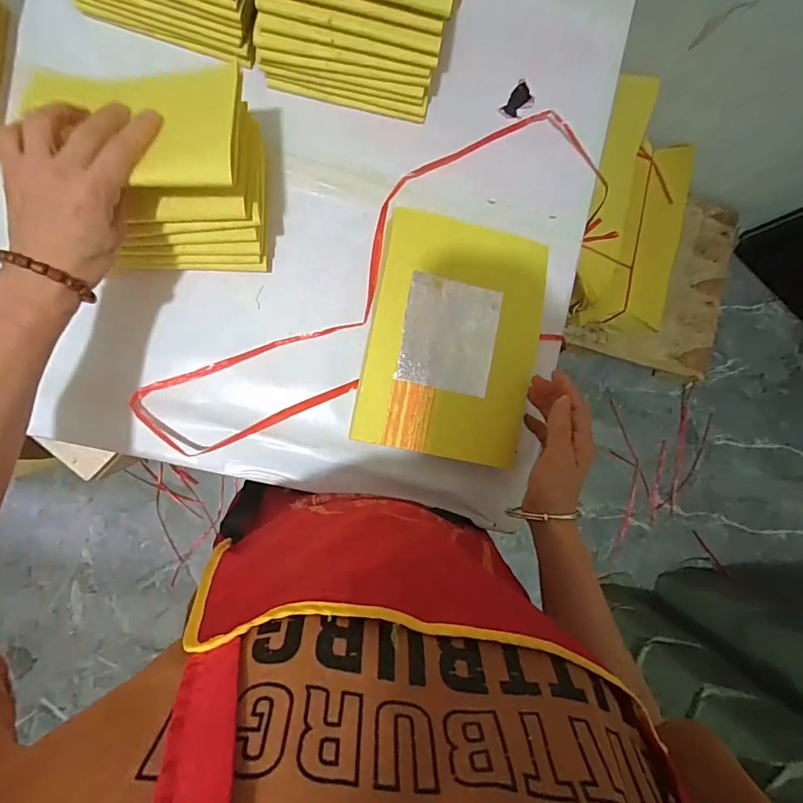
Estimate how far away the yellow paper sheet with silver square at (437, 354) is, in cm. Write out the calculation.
Edge pixels: (473, 223), (431, 455)
Actual span: about 22.5 cm
Span in the image = sqrt((473 - 431)^2 + (455 - 223)^2) = 236 px
Focal length: about 460 px
Depth = focal length * actual span / span in the image = 460 * 22.5 / 236 = 43.9 cm
